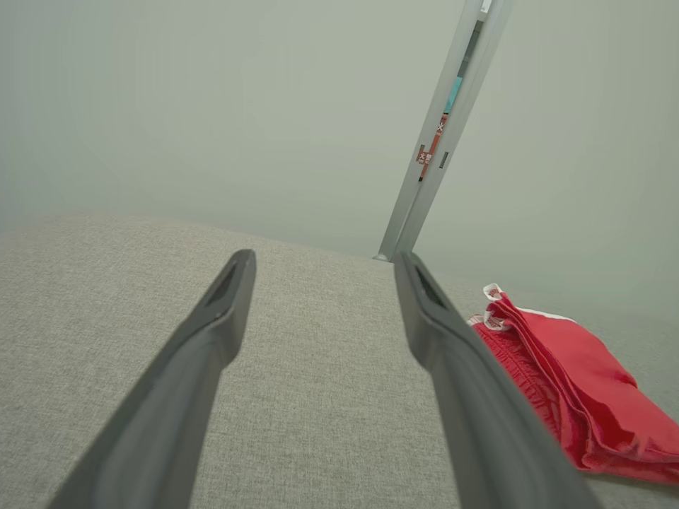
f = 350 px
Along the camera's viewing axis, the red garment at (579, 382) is 26.6 cm out.
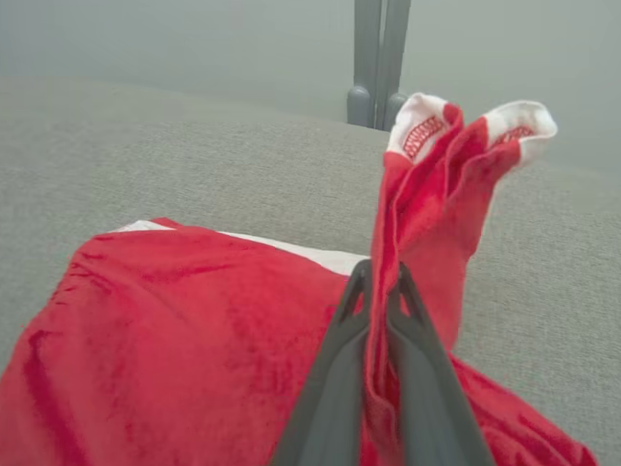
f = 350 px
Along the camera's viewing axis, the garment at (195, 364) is 16.8 cm out.
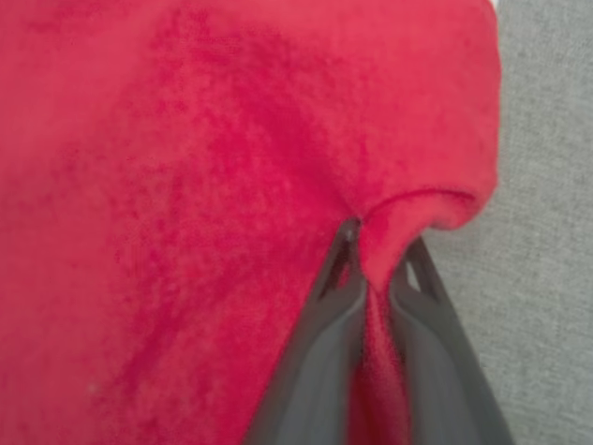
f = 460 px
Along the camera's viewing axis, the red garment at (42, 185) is 13.9 cm out.
